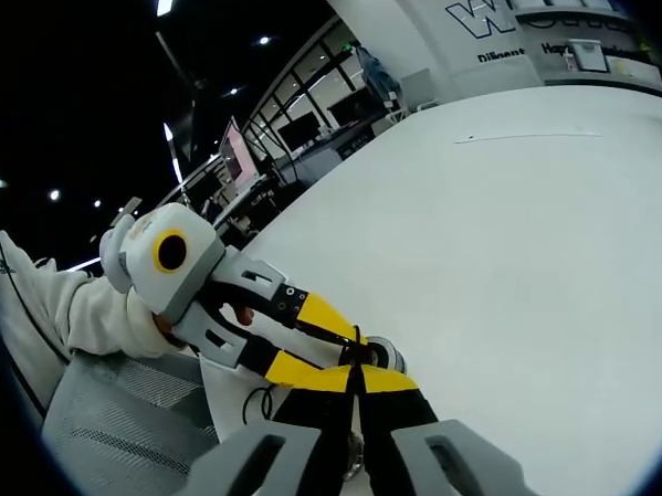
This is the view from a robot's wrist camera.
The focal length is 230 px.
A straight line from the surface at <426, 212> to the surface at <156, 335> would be three hundred three millimetres long.
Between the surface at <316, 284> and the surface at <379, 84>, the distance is two thousand four hundred ten millimetres.
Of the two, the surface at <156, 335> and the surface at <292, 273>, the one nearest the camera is the surface at <156, 335>.
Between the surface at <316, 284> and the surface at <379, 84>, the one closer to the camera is the surface at <316, 284>.
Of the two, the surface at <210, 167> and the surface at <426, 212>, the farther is the surface at <210, 167>.
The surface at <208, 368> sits two hundred sixty-four millimetres from the camera.
